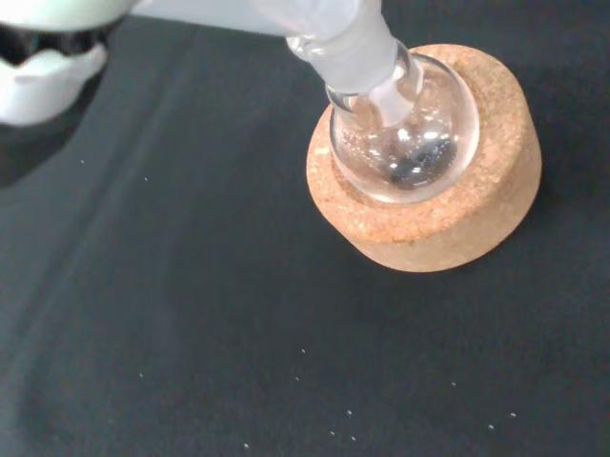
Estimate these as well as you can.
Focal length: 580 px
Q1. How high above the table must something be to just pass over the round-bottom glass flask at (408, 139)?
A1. Measured up from the table, the highest point of the round-bottom glass flask at (408, 139) is at 6.2 centimeters.

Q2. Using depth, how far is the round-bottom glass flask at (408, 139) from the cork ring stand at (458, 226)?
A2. Straight-line distance, the round-bottom glass flask at (408, 139) to the cork ring stand at (458, 226): 3.1 centimeters.

